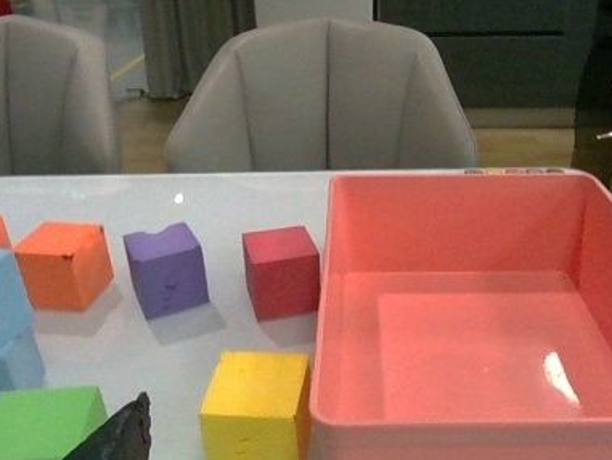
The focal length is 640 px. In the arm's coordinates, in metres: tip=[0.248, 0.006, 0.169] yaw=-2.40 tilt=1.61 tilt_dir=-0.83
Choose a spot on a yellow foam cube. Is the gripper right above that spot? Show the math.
Yellow foam cube: at (257, 417)
Going straight down, the gripper lands: below the picture
Error right in the picture ≈ -0.061 m
Error up in the picture ≈ 0.216 m
Picture right, in the arm's axes = (cos(yaw), sin(yaw)) = (cos(-2.40), sin(-2.40)) = (-0.737, -0.675)
Picture up, in the arm's axes = (-sin(yaw), cos(yaw)) = (0.675, -0.737)
Move = error right * picture right + error up * picture up = -0.061 * (-0.737, -0.675) + 0.216 * (0.675, -0.737) = (0.191, -0.118) m
New position = tip + move = (0.248, 0.006) + (0.191, -0.118) = (0.439, -0.112) m
Distance to move = sqrt(0.191^2 + (-0.118)^2) = 0.225 m
Lined up (within 0.02 m)? 0.225 >= 0.02, so no
